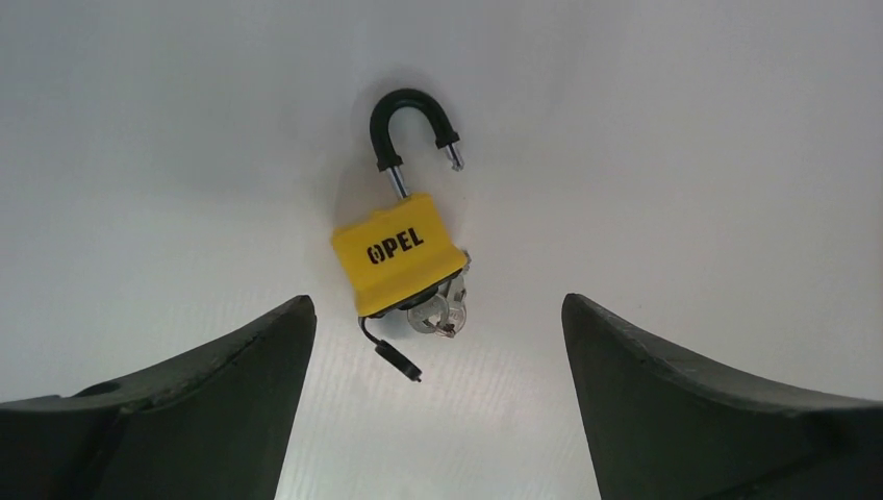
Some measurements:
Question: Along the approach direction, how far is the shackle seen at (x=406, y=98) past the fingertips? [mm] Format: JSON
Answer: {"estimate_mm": 83}

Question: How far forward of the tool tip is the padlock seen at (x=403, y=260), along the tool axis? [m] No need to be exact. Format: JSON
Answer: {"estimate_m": 0.03}

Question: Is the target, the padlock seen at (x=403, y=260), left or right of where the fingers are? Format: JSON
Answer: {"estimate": "left"}

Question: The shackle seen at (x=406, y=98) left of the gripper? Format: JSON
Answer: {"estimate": true}

